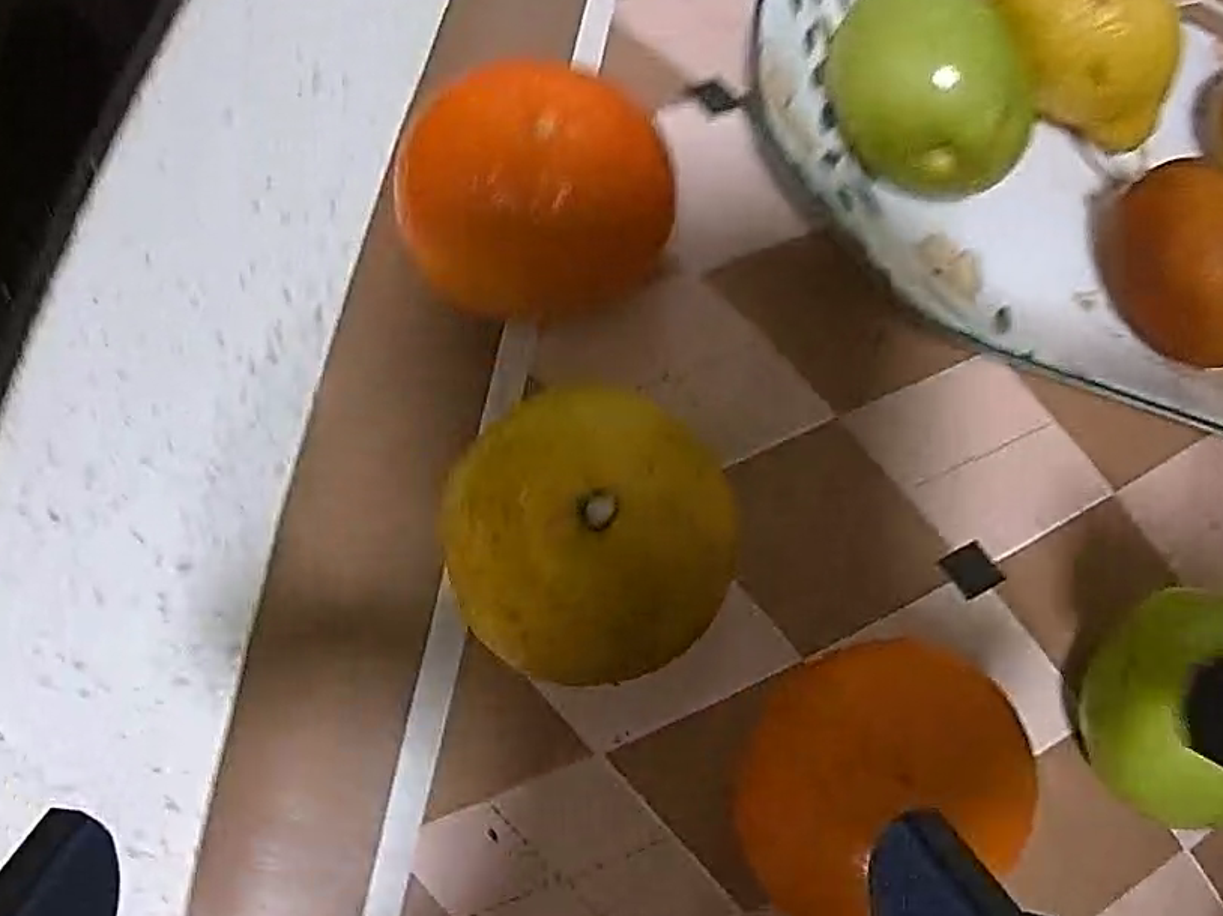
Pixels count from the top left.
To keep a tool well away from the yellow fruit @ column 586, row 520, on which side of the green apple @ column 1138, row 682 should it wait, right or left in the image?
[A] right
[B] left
A
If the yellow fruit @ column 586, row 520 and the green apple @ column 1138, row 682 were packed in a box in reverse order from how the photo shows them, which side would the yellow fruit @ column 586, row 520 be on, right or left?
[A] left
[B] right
B
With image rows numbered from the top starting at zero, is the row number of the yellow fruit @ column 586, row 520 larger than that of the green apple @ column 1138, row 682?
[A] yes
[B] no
B
